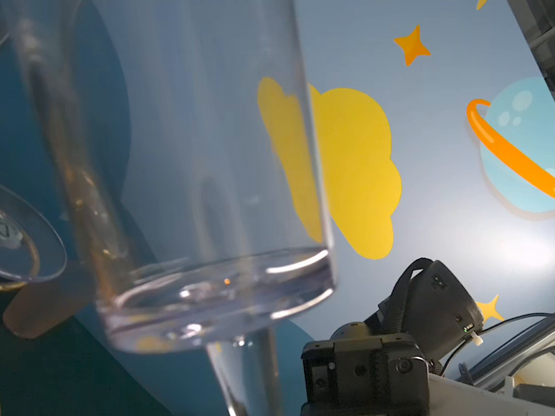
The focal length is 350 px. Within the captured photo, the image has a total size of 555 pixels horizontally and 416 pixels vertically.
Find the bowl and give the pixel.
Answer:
[192, 126]

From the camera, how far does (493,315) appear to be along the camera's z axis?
2.186ft

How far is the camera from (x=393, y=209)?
67.1cm

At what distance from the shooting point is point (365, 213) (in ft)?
2.219

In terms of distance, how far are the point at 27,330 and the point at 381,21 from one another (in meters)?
0.744

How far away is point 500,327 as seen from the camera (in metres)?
0.665

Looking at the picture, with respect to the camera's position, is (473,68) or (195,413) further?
(195,413)

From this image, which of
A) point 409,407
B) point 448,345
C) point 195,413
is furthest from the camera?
point 195,413

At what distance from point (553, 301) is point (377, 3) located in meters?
0.641

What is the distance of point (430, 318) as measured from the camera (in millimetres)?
231

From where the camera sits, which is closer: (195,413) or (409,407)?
(409,407)

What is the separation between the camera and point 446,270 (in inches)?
9.40

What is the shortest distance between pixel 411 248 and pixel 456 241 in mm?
93

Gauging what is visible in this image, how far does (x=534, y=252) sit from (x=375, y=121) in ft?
1.339

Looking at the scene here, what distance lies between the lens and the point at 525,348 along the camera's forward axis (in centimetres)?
63.4

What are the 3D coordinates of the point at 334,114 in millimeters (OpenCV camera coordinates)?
(108, -151, 671)

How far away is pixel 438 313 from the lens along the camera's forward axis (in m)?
0.229

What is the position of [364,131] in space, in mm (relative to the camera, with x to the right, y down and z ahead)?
(165, -125, 668)
